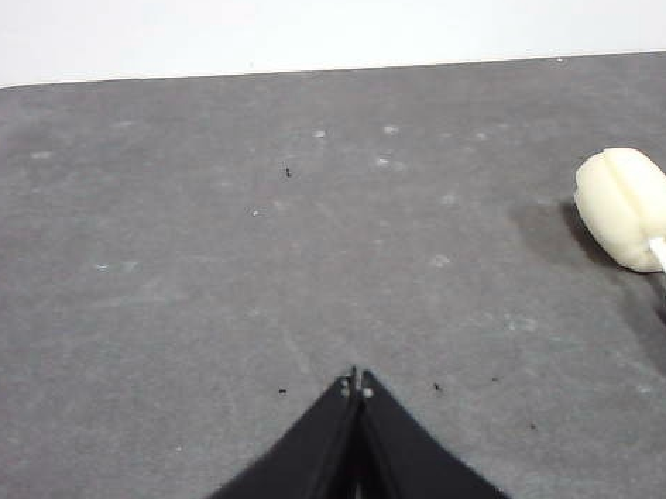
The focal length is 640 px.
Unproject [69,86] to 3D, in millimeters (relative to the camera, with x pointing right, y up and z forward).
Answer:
(-288, 179, 722)

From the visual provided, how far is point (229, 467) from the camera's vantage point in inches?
10.44

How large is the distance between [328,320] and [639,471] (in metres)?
0.165

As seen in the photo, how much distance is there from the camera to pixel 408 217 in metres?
0.439

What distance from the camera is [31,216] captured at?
0.465m

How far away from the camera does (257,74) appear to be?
73.3cm

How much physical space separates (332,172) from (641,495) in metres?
0.329

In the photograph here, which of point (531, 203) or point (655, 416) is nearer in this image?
point (655, 416)

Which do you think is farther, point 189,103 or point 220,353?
point 189,103

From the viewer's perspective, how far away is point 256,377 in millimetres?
311

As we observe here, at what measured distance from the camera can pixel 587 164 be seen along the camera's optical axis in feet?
1.284

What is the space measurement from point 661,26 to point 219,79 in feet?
1.643

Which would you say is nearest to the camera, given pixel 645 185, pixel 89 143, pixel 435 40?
pixel 645 185

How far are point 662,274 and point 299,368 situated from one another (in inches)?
8.67

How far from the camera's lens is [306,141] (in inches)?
22.15

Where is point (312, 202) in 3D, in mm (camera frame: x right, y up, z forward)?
(-15, 34, 465)

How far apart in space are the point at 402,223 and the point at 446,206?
0.039 m

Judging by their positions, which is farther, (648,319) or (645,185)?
(645,185)

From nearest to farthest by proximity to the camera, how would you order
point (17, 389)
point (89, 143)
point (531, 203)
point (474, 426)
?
point (474, 426) → point (17, 389) → point (531, 203) → point (89, 143)

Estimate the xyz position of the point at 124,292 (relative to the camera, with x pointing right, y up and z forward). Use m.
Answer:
(-0.121, -0.025, 0.379)

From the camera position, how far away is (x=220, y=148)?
0.555 m

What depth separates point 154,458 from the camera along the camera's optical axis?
272mm

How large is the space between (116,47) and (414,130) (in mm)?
352
